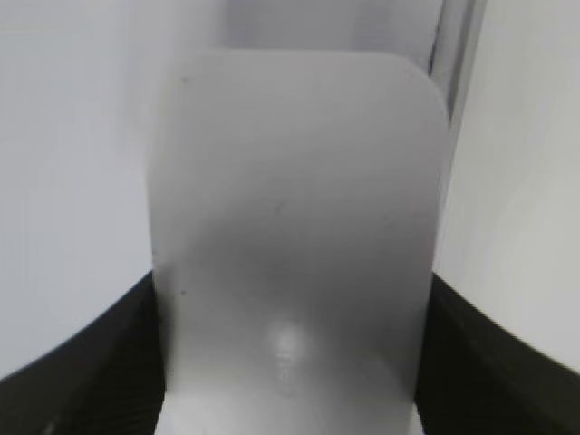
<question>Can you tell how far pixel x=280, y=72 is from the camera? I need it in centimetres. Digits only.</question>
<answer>8.7</answer>
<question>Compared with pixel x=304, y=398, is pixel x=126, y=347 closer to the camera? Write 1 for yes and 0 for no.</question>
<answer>1</answer>
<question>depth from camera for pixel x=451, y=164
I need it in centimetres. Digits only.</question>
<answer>22.6</answer>
